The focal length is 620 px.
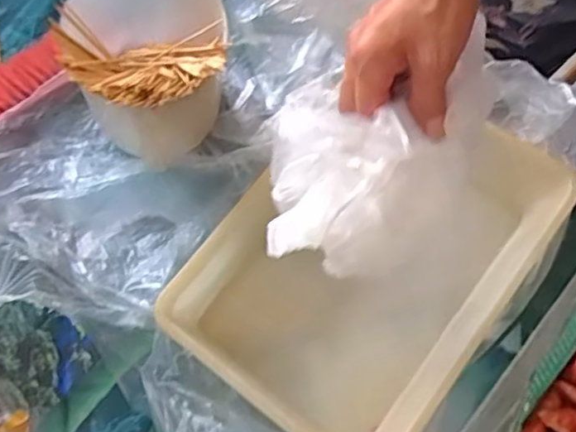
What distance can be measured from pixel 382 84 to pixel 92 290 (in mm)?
390

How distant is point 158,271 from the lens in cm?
65.2

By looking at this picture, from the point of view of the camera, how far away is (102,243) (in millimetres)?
695

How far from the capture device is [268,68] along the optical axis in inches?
30.88

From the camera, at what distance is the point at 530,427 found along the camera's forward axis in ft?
1.947

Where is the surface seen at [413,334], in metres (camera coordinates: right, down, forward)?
(0.140, 0.134, 0.704)

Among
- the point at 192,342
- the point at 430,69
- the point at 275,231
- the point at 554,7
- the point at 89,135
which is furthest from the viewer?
the point at 89,135

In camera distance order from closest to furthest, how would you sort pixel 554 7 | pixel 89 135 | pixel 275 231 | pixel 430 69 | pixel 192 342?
1. pixel 430 69
2. pixel 275 231
3. pixel 192 342
4. pixel 554 7
5. pixel 89 135

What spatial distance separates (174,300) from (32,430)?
0.205m

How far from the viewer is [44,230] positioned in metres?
0.681

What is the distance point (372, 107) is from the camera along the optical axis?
419 millimetres

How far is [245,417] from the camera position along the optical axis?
0.604m

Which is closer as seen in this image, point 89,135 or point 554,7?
point 554,7

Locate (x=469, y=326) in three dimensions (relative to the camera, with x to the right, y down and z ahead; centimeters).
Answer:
(17.4, 10.7, 60.8)

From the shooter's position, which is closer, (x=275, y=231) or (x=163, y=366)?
(x=275, y=231)

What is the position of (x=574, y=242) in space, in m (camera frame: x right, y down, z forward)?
(0.317, 0.030, 0.714)

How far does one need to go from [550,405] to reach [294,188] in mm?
335

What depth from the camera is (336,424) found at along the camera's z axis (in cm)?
63.3

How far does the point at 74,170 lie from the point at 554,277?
21.80 inches

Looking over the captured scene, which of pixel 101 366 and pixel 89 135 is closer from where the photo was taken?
pixel 101 366

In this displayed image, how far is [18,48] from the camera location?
0.782 meters

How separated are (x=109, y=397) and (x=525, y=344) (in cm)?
43.8

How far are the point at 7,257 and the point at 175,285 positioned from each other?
18.6cm
